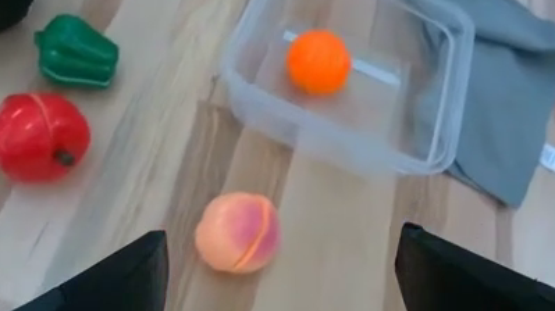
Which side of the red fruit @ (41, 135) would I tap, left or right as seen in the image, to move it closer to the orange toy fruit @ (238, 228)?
Left
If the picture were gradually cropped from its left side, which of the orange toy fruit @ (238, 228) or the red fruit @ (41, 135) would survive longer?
The orange toy fruit
